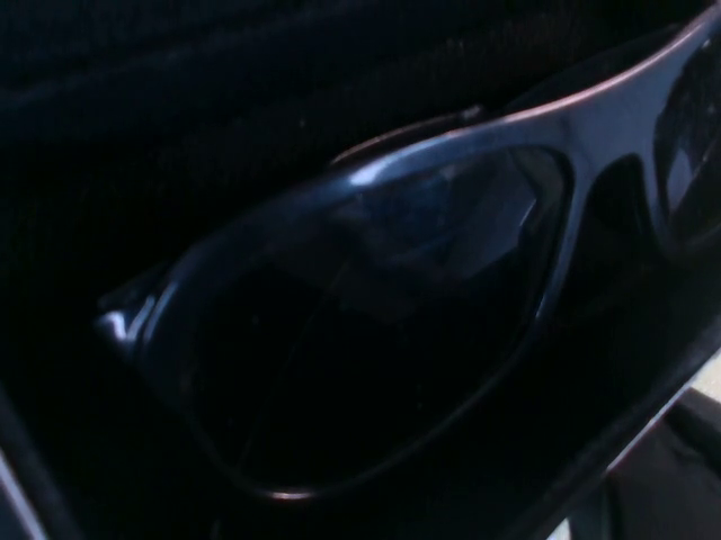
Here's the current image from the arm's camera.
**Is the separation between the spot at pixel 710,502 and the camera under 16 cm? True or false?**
True.

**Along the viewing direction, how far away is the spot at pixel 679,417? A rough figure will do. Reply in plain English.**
The distance between the lens and the spot at pixel 679,417 is 9 cm.

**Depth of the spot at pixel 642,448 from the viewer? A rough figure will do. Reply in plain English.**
The depth of the spot at pixel 642,448 is 8 cm.

